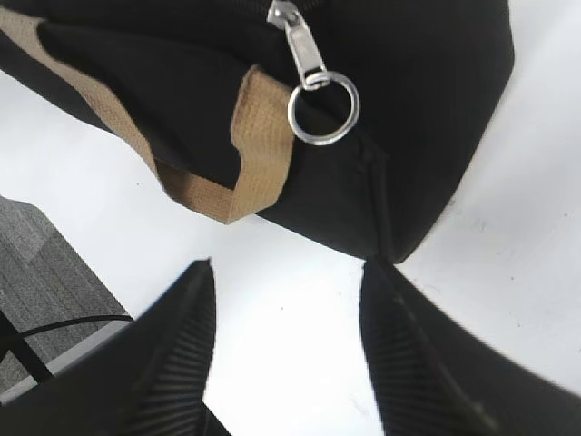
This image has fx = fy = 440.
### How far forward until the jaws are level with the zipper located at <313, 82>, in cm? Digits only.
6.1

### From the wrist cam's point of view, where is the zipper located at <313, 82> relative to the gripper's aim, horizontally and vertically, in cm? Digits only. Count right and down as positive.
1.0, -4.6

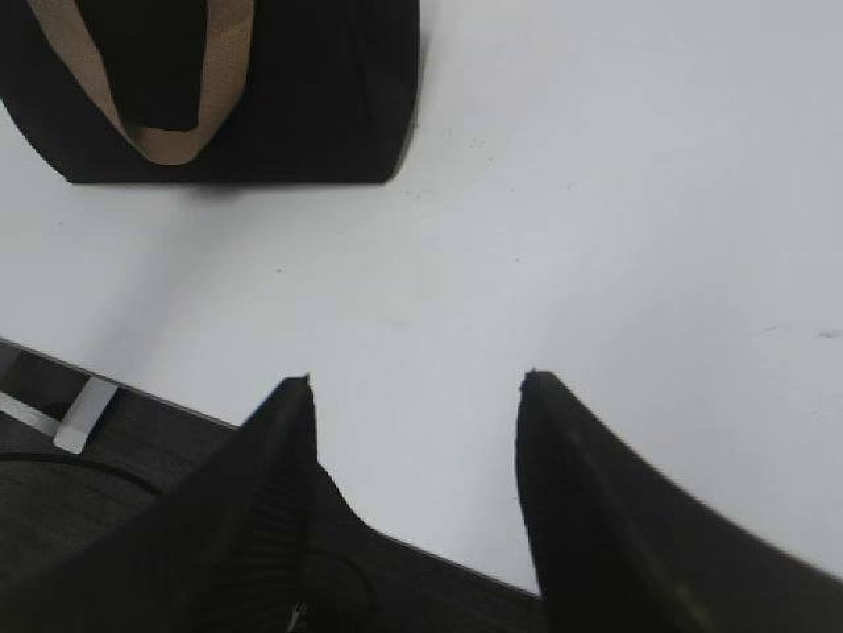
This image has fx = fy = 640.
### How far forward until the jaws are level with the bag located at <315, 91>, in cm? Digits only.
28.8

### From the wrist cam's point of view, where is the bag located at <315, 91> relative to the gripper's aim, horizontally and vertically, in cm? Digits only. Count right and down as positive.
-5.3, -2.4

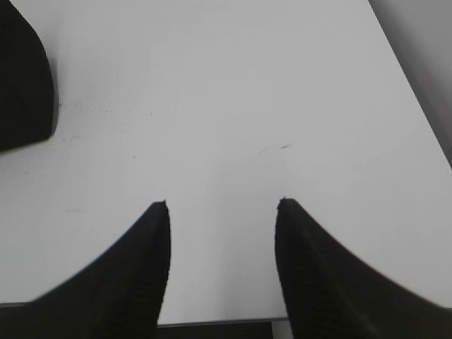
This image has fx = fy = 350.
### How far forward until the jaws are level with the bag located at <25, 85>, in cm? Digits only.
27.3

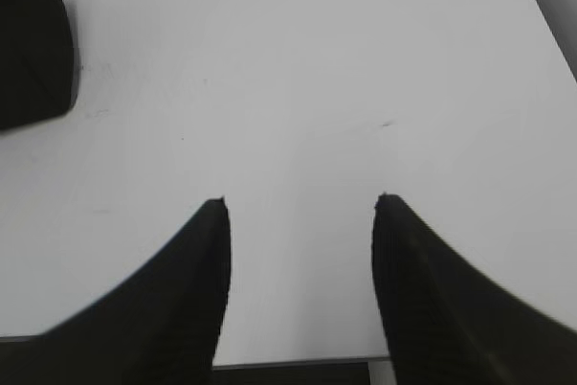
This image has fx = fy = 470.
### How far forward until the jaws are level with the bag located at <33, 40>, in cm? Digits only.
27.1

